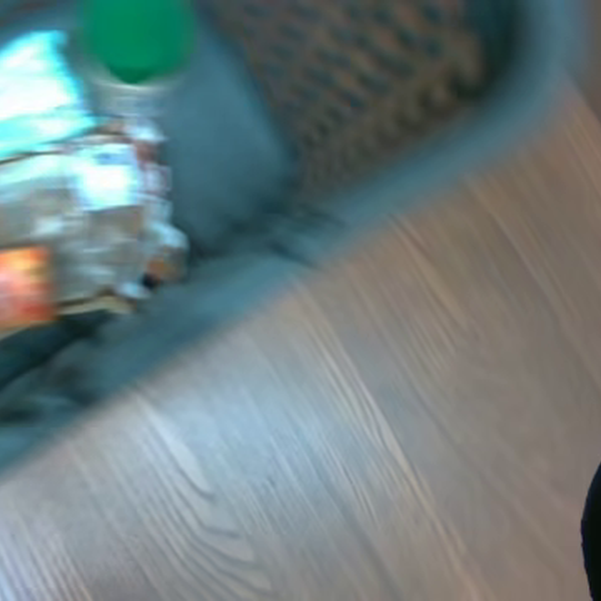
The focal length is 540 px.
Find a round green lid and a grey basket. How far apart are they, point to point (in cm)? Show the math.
Round green lid: at (137, 32), depth ~ 35.9 cm
Grey basket: at (349, 99), depth ~ 35.5 cm
Offset across the image ~ 14.8 cm
Depth offset = 35.9 - 35.5 = 0.4 cm
Distance = sqrt(offset across the image**2 + depth offset**2) = sqrt(14.8**2 + 0.4**2) = 14.8 cm
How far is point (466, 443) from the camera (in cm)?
50.4
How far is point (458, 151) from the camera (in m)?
0.201
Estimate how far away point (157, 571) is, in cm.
43.6
